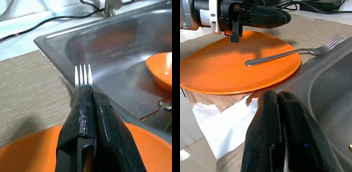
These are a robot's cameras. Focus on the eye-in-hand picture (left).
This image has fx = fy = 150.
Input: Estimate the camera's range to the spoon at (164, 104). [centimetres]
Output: 41.7 centimetres.
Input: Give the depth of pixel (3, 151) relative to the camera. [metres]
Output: 0.147 metres.
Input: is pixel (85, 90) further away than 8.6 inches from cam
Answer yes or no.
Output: No.
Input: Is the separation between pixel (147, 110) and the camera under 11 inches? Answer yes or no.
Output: No.
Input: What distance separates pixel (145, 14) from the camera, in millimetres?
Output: 495 millimetres.
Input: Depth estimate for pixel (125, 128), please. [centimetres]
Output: 6.9 centimetres.
